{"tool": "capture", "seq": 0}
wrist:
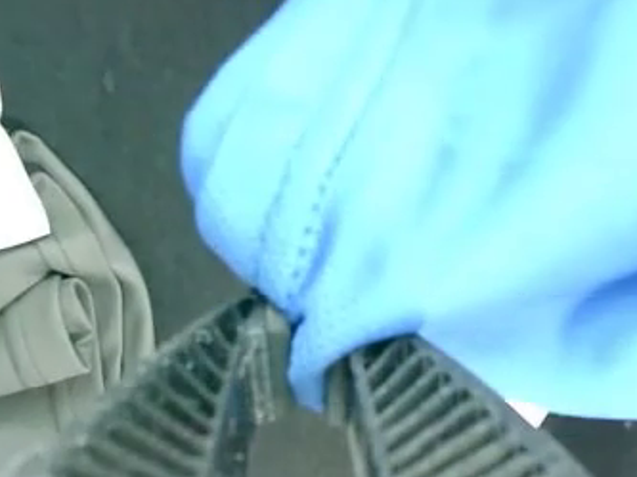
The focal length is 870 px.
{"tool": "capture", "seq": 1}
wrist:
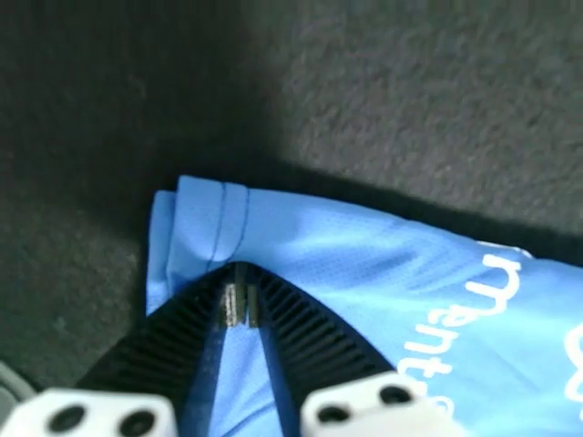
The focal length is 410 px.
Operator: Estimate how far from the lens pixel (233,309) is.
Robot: 11.9 cm
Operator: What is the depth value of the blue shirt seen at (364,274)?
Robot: 13.4 cm
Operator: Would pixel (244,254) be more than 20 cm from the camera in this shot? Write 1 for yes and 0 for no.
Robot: 0
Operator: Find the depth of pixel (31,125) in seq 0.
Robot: 31.4 cm
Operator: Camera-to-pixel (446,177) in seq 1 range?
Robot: 12.9 cm
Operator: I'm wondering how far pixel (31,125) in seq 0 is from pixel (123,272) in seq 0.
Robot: 6.2 cm
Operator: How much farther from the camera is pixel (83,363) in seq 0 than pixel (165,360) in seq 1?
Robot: 21.8 cm
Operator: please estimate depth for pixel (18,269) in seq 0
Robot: 30.5 cm
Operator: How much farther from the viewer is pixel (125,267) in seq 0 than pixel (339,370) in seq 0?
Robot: 18.2 cm
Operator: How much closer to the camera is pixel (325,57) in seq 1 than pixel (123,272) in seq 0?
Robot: 19.6 cm
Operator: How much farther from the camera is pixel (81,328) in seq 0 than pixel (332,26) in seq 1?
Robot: 19.7 cm
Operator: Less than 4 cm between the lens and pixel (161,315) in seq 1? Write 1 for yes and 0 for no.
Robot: 0
